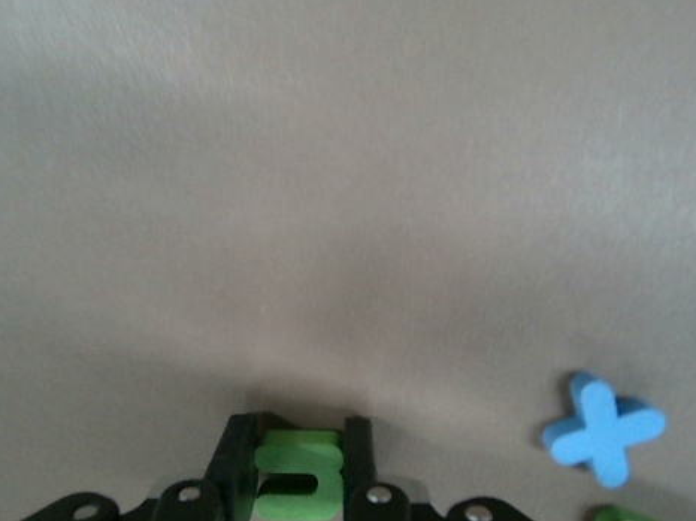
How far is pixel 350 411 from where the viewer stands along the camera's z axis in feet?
0.523

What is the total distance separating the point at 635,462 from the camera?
161 mm

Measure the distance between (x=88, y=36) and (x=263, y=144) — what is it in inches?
2.03

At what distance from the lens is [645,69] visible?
0.472ft

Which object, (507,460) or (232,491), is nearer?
(232,491)

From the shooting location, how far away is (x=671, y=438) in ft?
0.523

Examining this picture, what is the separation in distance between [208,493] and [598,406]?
0.099 meters

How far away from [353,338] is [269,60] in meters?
0.075

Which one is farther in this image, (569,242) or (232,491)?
(569,242)

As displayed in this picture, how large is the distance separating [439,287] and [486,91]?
2.01 inches

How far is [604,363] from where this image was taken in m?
0.156

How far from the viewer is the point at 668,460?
16.1 cm

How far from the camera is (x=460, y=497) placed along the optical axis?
0.536 ft

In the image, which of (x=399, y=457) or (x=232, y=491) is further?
(x=399, y=457)

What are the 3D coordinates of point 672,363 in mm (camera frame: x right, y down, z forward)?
(87, 28, 156)

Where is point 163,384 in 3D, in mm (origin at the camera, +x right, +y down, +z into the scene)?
(-51, 34, 159)

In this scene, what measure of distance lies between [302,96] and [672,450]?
5.44 inches

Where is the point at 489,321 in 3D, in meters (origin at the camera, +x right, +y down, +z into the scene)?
(0.037, 0.016, 0.155)

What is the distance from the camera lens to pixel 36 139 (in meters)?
0.148

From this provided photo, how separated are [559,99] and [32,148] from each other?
13.6 centimetres

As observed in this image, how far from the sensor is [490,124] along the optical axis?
5.76 inches
